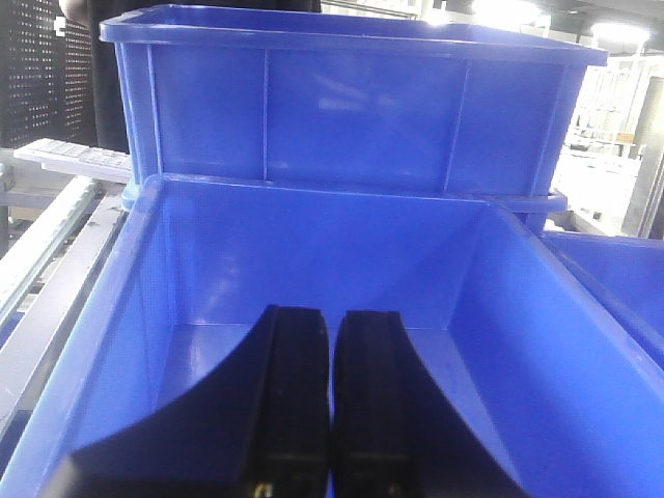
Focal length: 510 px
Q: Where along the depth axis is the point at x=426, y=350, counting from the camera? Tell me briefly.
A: Close to 55.6 cm.
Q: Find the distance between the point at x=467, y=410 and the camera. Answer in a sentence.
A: It's roughly 48.5 cm from the lens.
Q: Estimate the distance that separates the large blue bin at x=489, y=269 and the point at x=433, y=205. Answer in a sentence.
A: It's about 8.2 cm.
